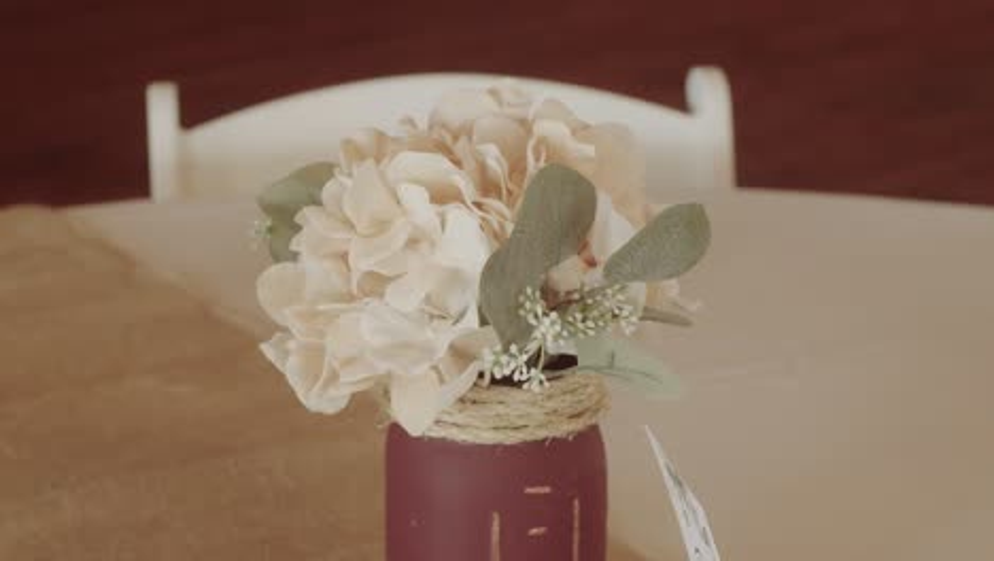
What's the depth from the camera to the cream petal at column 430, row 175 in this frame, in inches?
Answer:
Depth: 45.4in.
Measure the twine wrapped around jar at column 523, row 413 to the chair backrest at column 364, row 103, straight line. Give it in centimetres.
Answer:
About 99.6cm.
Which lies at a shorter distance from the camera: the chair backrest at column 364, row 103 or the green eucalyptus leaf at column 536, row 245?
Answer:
Looks like the green eucalyptus leaf.
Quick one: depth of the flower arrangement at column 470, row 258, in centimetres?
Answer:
Roughly 113.8cm from the viewpoint.
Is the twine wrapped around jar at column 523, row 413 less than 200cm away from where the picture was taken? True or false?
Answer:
true
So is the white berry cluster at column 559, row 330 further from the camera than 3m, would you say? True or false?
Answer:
false
